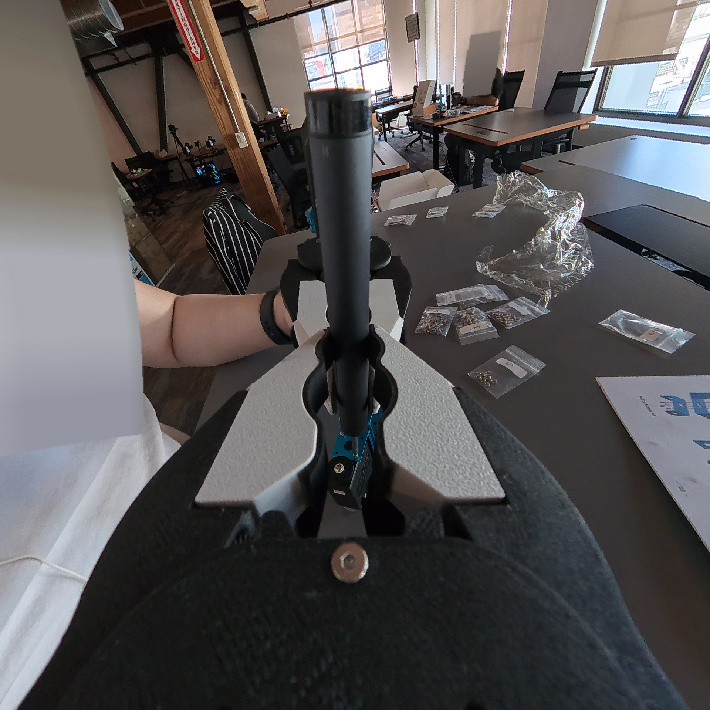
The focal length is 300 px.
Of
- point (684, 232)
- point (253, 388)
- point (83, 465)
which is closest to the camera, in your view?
point (253, 388)

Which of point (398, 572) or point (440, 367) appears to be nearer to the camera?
point (398, 572)

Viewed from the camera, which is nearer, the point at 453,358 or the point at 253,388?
the point at 253,388

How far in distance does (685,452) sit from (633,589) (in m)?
0.108

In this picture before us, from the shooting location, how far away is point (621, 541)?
0.613ft

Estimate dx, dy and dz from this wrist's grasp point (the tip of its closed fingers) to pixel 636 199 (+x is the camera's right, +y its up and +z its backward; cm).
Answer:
(48.3, 25.3, -35.6)

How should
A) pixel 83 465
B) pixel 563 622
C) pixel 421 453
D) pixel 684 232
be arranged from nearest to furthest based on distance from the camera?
pixel 563 622, pixel 421 453, pixel 83 465, pixel 684 232

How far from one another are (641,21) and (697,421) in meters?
5.216

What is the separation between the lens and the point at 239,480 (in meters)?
0.067

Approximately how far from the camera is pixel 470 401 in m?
0.090

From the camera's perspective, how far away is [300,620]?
4.4cm

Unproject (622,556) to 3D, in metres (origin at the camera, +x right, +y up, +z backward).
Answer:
(0.163, -0.123, -0.182)

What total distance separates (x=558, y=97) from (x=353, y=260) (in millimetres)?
3749

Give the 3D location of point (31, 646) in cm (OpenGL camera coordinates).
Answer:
(-17.9, -16.2, -16.5)

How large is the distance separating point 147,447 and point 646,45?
5.345 meters

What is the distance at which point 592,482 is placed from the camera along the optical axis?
214 mm

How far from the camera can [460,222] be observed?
1.907 feet

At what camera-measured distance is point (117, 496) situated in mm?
234

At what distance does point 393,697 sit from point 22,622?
0.827 ft

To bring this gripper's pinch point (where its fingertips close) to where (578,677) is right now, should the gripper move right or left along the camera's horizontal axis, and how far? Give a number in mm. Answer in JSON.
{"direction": "right", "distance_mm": 31}

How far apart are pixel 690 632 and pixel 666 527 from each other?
53 millimetres

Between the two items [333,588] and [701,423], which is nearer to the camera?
[333,588]

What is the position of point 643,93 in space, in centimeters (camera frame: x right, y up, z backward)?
(320.5, 290.5, -331.2)

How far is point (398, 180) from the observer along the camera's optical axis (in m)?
1.634

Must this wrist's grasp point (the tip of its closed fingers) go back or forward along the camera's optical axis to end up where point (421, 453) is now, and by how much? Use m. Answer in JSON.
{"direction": "back", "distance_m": 0.080}

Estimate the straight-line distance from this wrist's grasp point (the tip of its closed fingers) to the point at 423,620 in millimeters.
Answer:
122

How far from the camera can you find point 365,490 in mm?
235
